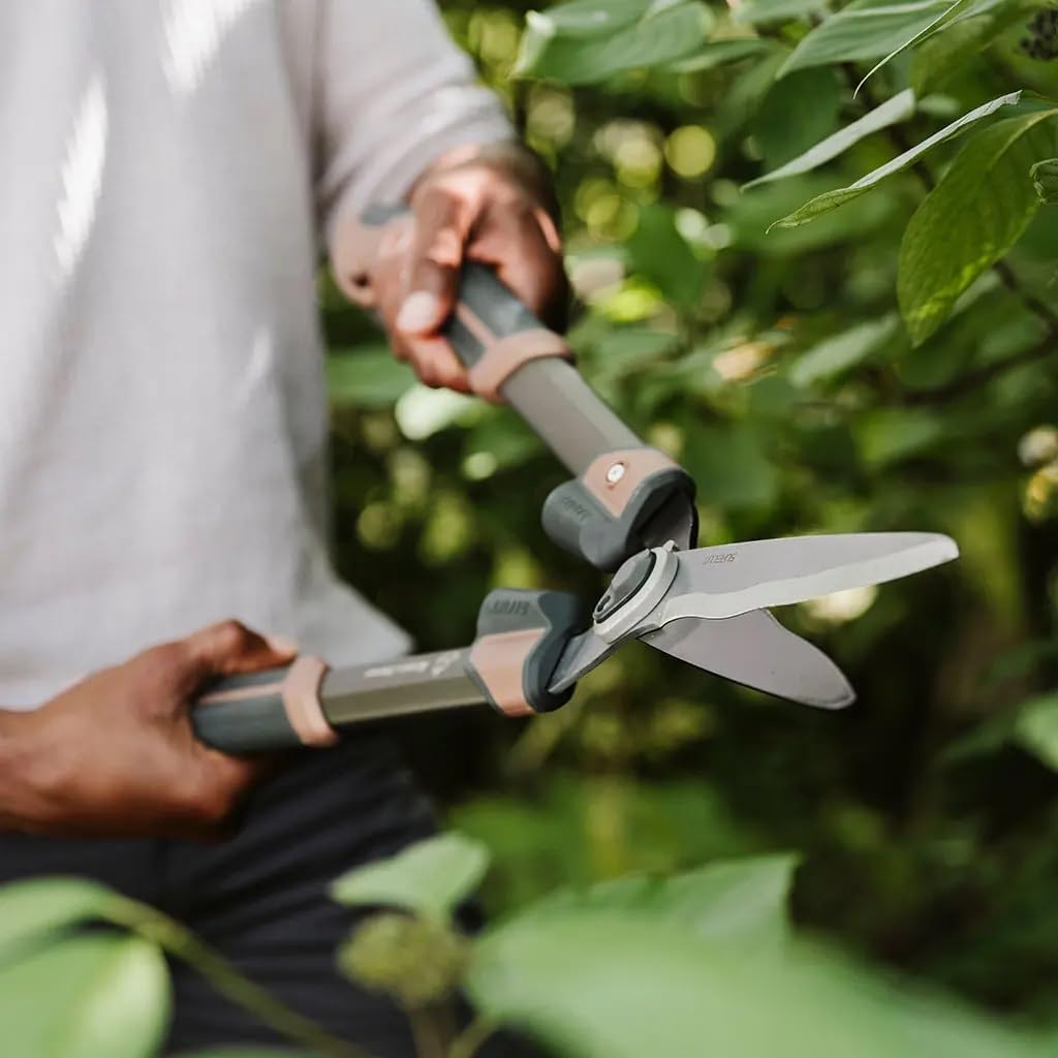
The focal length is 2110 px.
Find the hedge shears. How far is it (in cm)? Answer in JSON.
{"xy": [589, 525], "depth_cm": 118.2}
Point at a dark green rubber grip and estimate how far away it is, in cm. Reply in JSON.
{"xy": [246, 714], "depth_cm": 128.2}
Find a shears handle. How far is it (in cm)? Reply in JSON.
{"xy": [401, 680], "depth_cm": 121.4}
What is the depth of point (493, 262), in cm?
138.6
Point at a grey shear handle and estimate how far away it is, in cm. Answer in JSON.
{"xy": [547, 400], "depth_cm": 127.7}
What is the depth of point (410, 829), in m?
1.60
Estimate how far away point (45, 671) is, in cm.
143.3
